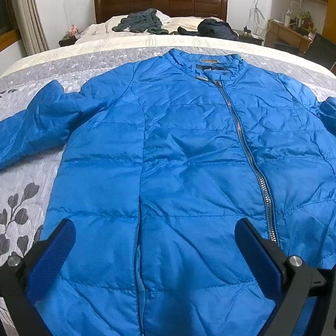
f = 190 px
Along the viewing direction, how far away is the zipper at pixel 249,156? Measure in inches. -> 8.6 inches
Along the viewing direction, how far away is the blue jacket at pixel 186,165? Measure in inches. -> 8.3 inches
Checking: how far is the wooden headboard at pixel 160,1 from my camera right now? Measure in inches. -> 77.8 inches
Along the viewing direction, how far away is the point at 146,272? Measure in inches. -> 5.6 inches
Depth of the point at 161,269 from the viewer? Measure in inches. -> 5.7 inches
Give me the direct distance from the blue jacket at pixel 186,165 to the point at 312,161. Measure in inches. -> 7.0 inches
